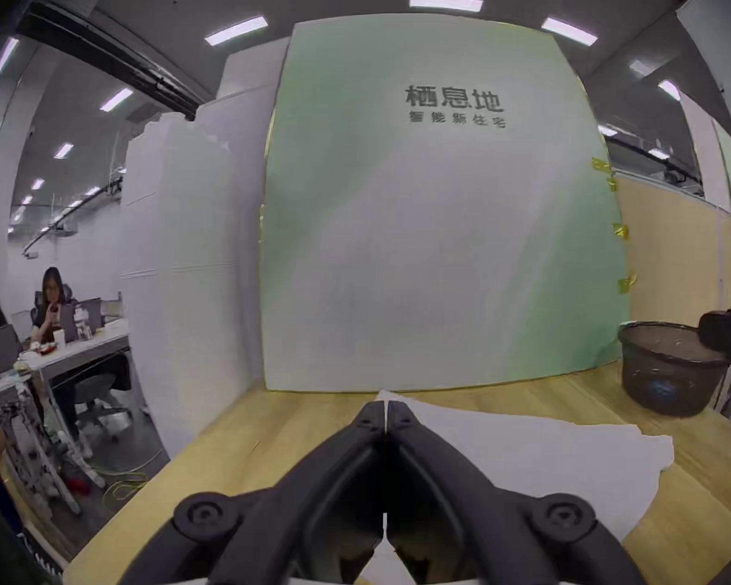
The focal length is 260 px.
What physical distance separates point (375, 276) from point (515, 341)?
1.348 feet

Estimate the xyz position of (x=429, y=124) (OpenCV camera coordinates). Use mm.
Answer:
(177, -484, 643)

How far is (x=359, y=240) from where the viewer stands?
2.152 ft

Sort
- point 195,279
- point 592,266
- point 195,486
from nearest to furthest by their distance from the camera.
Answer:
point 195,486 → point 195,279 → point 592,266

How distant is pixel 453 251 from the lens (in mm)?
635

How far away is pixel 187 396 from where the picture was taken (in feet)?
1.47

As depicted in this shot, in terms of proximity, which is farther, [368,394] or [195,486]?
[368,394]

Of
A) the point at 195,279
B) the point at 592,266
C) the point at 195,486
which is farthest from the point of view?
the point at 592,266

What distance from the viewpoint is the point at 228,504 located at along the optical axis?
5.0 centimetres

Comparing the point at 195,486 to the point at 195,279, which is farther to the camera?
the point at 195,279

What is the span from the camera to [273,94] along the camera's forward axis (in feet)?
2.57

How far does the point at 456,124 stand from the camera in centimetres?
63.6

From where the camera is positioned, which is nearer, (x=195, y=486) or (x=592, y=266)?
(x=195, y=486)

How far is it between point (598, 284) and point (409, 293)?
1.969 ft

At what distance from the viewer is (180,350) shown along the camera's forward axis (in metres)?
0.45

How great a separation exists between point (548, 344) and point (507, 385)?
0.546 feet

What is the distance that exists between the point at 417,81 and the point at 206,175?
67.6 cm

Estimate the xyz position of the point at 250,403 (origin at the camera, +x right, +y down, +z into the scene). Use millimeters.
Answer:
(-302, 283, 603)

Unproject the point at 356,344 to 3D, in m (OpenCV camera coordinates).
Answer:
(-0.023, 0.130, 0.654)

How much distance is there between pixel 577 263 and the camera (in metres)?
0.60

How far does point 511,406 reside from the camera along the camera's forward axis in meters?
0.51

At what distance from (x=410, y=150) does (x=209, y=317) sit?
666 mm

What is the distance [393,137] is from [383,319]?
50.0cm
